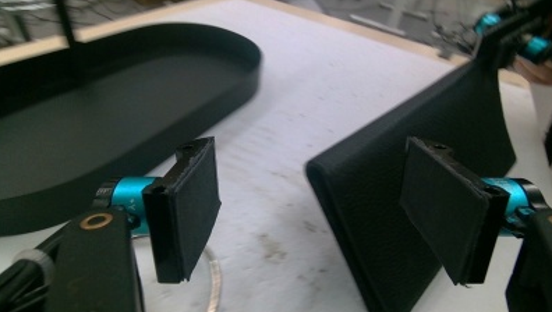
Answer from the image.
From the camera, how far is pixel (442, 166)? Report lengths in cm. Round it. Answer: It's 8cm away.
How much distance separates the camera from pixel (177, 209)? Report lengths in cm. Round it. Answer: I'd estimate 7cm.
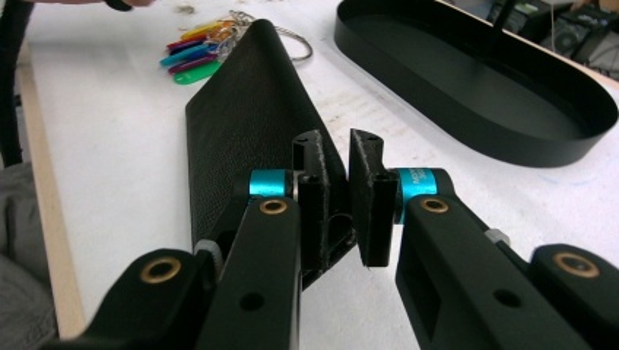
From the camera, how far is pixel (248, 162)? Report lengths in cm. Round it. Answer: It's 15cm away.
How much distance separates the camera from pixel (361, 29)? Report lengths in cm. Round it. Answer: I'd estimate 39cm.
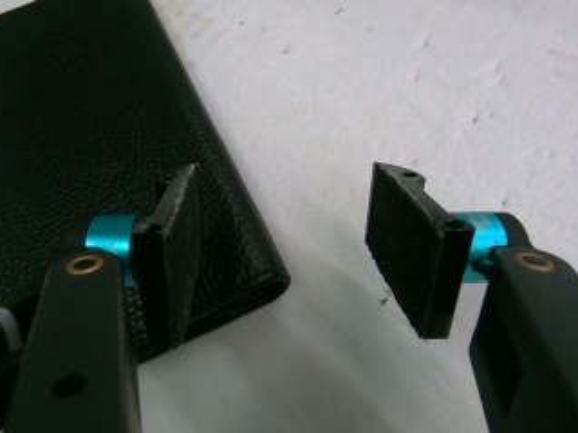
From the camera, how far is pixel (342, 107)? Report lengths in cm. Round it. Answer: It's 15cm away.
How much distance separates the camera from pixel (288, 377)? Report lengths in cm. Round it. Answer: I'd estimate 10cm.
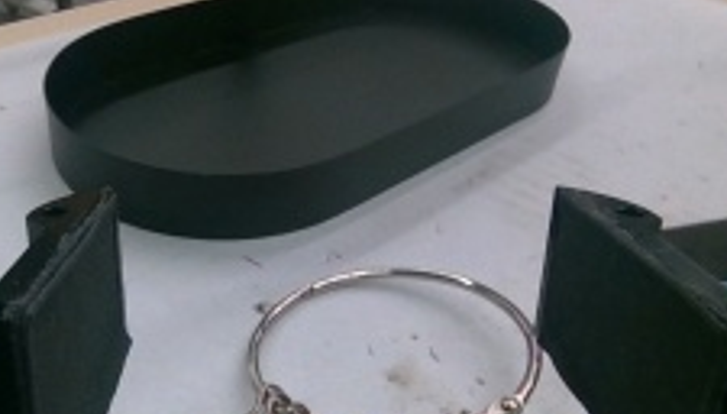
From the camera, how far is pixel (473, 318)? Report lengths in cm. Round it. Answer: It's 25cm away.
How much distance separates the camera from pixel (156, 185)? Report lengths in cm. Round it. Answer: I'd estimate 25cm.
